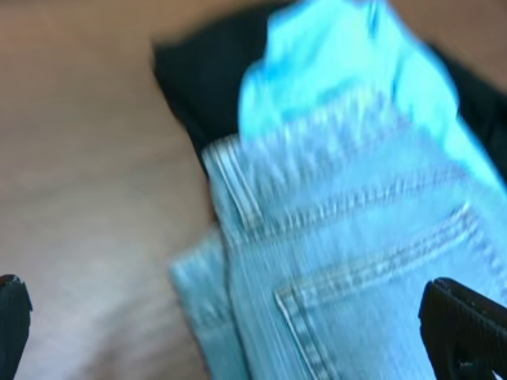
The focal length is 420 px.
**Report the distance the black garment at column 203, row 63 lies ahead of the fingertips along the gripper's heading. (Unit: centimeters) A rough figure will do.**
23

